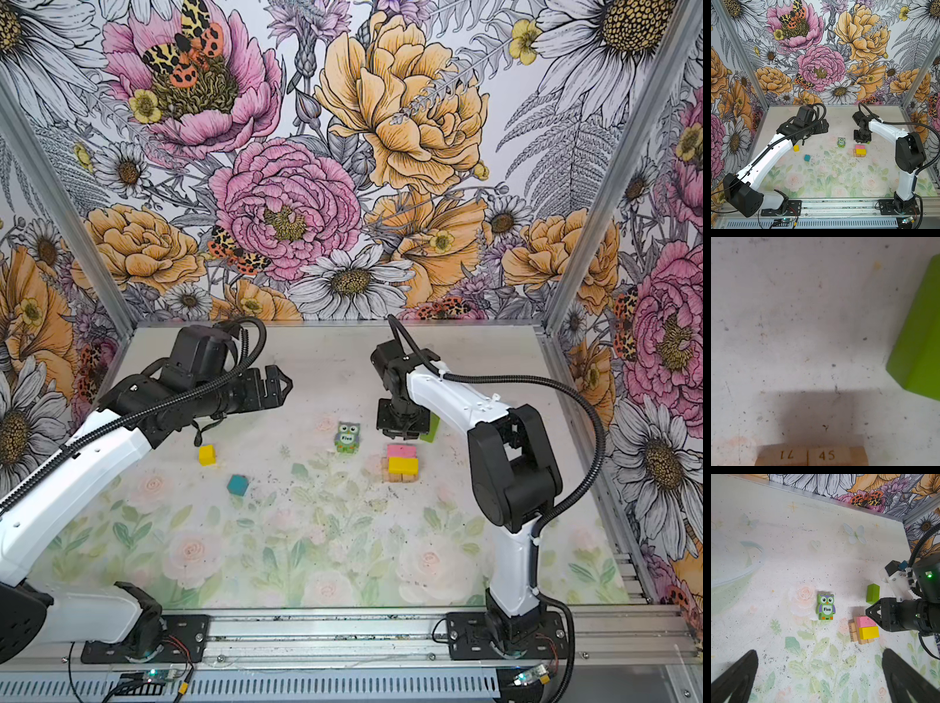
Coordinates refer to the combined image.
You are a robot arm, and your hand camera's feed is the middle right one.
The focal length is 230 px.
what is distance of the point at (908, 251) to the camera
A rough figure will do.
About 13 centimetres
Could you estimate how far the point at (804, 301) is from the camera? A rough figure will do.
About 13 centimetres
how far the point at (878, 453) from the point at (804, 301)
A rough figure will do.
About 11 centimetres
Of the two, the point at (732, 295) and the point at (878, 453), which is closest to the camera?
The point at (732, 295)
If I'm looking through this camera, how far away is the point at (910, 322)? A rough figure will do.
About 13 centimetres
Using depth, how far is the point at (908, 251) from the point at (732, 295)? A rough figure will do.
About 10 centimetres
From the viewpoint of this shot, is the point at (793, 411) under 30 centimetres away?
Yes
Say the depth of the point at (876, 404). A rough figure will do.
About 15 centimetres
